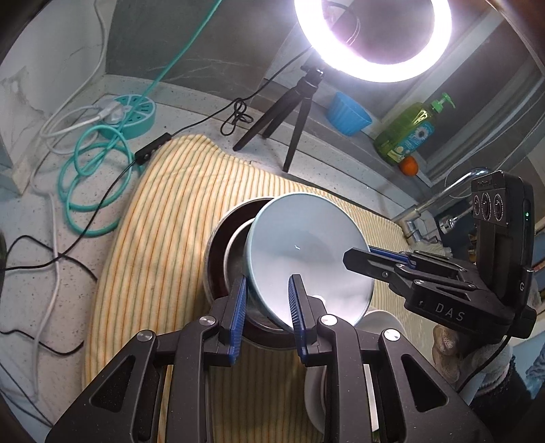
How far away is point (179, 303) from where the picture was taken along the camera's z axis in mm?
192

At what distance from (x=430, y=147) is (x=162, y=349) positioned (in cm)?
94.0

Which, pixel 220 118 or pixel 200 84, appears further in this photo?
pixel 220 118

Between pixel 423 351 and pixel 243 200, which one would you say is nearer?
pixel 243 200

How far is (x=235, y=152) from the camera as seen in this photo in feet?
1.227

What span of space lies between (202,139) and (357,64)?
0.271 metres

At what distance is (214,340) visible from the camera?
0.072 m

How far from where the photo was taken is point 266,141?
17.07 inches

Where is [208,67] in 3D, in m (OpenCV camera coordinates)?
(-0.115, -0.305, 0.305)

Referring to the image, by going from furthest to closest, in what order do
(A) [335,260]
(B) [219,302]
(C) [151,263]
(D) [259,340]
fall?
(C) [151,263] > (A) [335,260] > (D) [259,340] > (B) [219,302]

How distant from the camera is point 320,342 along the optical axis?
70 millimetres

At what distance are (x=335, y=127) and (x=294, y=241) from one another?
394 millimetres

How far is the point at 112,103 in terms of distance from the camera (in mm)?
218

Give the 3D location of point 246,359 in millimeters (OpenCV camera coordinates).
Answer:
(-24, 144, 193)

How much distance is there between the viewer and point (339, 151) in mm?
470

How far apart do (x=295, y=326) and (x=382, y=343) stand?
0.038 metres

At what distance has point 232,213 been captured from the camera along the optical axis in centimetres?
18.3

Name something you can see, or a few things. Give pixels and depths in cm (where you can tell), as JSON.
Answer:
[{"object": "green pump bottle", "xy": [405, 136], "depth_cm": 42.0}, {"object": "steel bowl", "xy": [235, 251], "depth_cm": 17.3}, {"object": "speckled worktop", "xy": [34, 221]}]
